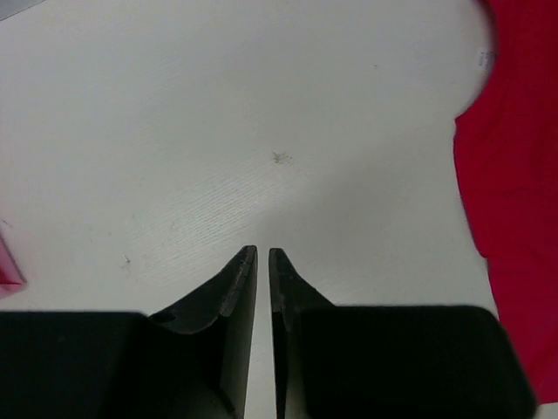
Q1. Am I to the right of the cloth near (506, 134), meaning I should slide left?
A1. No

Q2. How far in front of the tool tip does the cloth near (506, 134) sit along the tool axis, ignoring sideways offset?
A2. 8.4 inches from the fingertips.

